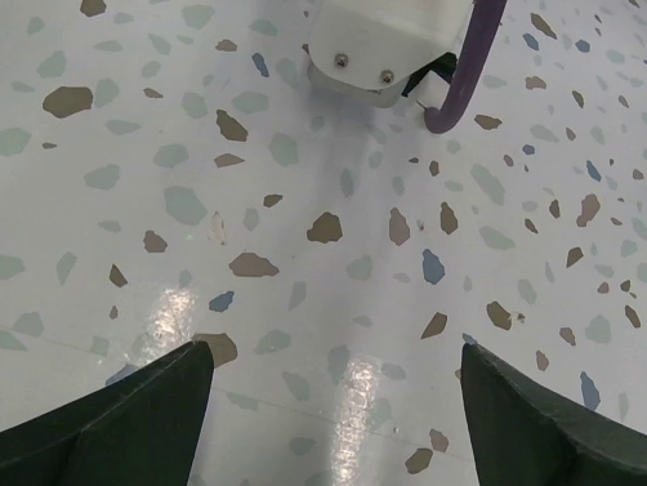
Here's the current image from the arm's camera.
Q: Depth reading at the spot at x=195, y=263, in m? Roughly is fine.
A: About 0.22 m
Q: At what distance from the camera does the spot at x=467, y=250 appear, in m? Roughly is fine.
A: About 0.26 m
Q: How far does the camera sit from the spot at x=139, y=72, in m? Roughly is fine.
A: About 0.25 m
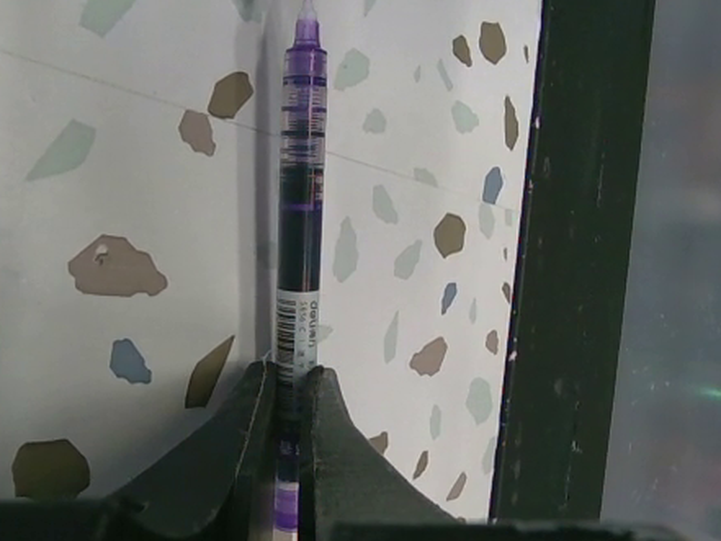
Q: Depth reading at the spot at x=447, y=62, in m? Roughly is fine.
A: About 0.20 m
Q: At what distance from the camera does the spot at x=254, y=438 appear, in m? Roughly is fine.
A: About 0.10 m
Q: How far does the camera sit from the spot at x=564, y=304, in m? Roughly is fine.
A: About 0.28 m
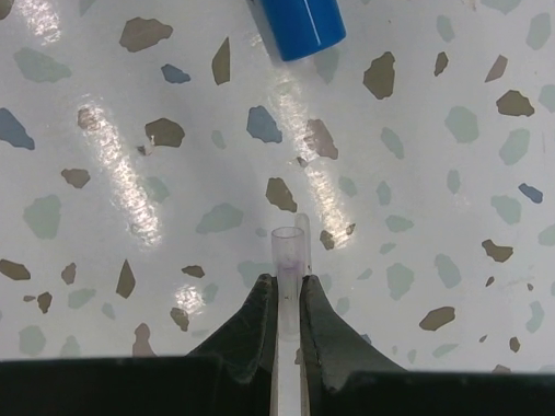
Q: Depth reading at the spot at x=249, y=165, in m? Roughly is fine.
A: About 0.20 m
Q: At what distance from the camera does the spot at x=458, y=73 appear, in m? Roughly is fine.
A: About 0.20 m
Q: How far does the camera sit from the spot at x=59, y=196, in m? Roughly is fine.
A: About 0.19 m
